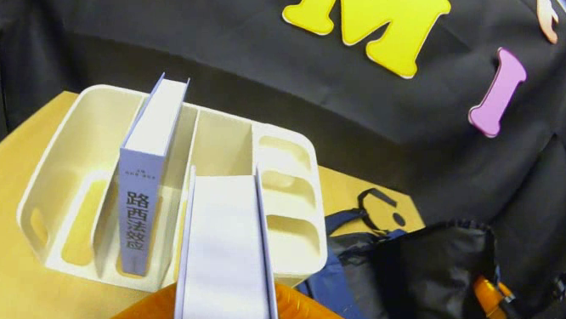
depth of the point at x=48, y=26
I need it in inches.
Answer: 15
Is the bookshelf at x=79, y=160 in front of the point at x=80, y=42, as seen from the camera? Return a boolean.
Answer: true
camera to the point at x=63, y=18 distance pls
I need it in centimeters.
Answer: 39
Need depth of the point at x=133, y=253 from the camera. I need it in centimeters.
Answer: 25
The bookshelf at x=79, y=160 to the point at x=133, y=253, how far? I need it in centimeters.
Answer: 19
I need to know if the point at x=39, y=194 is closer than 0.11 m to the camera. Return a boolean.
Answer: false
